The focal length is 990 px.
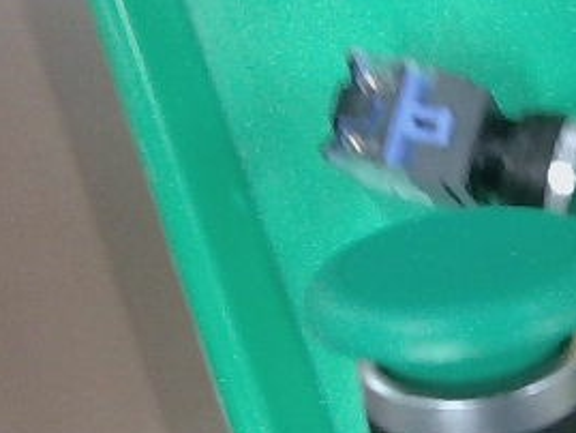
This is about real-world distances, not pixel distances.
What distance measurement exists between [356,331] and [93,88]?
0.695 ft

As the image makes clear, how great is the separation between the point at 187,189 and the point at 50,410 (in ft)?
0.273

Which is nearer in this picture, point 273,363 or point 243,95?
point 273,363

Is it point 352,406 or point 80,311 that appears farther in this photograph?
point 80,311

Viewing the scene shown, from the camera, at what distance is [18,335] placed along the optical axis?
311 mm

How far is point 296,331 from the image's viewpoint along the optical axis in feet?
0.943

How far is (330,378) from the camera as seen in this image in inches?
11.21

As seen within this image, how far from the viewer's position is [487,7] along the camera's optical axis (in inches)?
11.32

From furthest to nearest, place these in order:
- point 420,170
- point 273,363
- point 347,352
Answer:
point 273,363 → point 420,170 → point 347,352

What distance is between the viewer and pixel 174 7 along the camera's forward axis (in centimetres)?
30.4

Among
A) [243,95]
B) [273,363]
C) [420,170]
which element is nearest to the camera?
[420,170]

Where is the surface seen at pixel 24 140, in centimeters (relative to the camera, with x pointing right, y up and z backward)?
(-7.8, 2.3, -31.7)

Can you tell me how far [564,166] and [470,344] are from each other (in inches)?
5.76

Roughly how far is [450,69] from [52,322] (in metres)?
0.140

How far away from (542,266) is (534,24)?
180 millimetres

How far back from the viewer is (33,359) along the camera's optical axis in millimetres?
309

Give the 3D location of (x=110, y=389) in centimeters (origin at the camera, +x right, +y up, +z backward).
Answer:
(-5.2, -5.1, -30.2)

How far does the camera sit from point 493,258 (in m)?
0.125

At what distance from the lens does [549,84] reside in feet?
0.921

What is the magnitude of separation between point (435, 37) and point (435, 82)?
41 mm

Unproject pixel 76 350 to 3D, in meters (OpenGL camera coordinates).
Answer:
(-0.062, -0.040, -0.306)

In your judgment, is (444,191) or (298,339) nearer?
(444,191)

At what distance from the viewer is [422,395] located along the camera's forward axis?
0.377 ft
